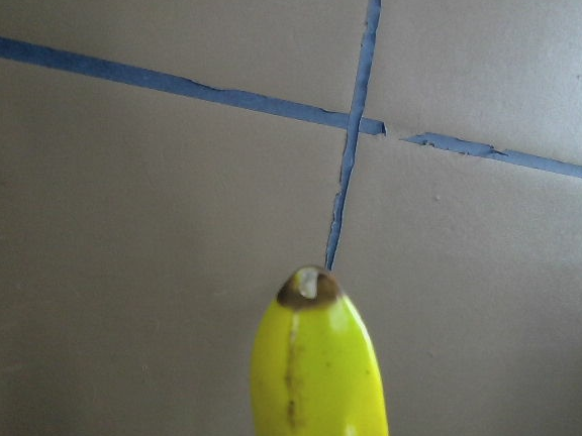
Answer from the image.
distance from camera to the point at x=491, y=112 (mm)?
Answer:
358mm
What is the distance between the point at x=348, y=21 and the point at x=536, y=233, measured point to point (mm)?
Answer:
242mm
Of the point at x=342, y=202 and the point at x=24, y=0, which one is farther from the camera?
Answer:
the point at x=342, y=202
Estimate depth: the point at x=580, y=183. Report lengths in mm.
Answer:
410mm
